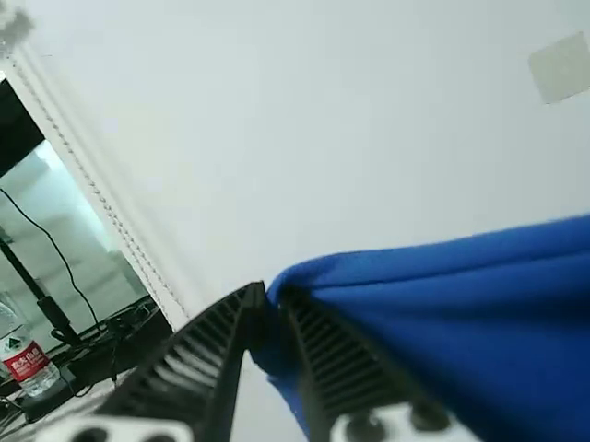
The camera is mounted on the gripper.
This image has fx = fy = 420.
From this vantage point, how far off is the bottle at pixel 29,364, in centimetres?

72.2 cm

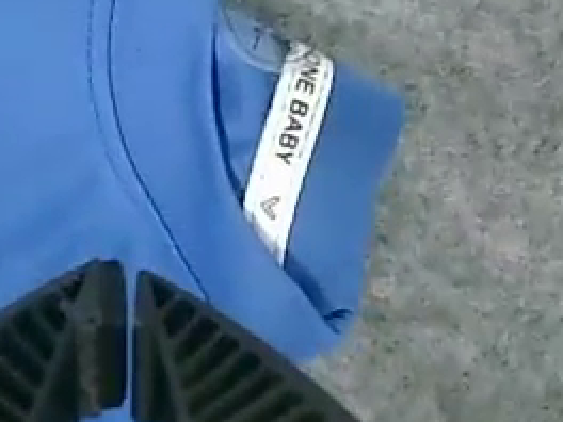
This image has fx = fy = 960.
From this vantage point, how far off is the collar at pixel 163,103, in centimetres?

19.2 cm

